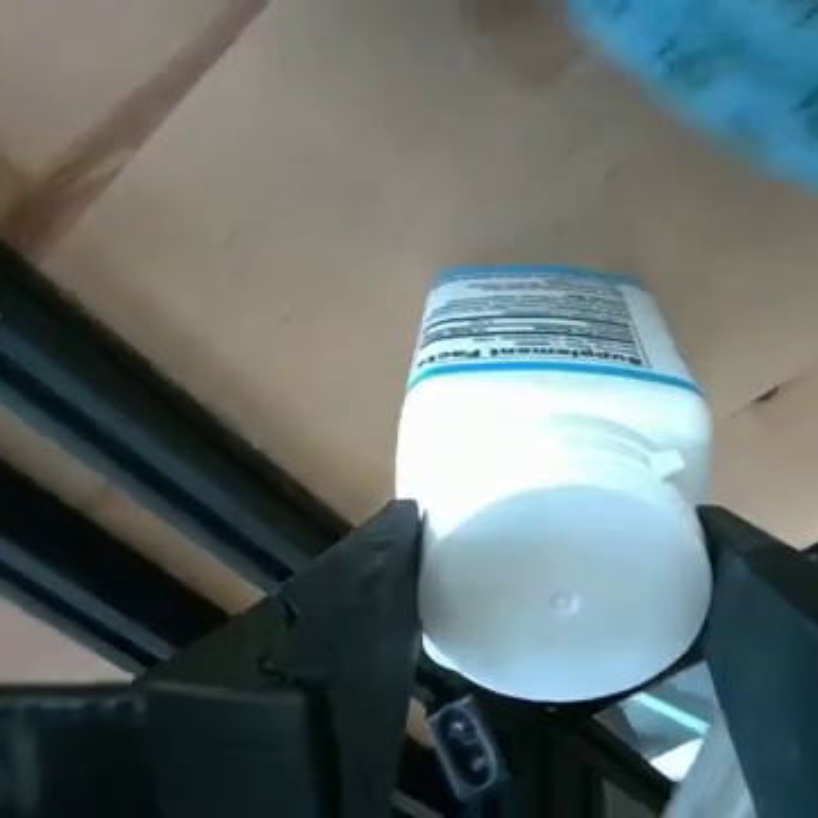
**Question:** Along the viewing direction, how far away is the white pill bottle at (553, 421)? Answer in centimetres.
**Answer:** approximately 10.0 cm

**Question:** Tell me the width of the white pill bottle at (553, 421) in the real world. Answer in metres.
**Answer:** approximately 0.046 m

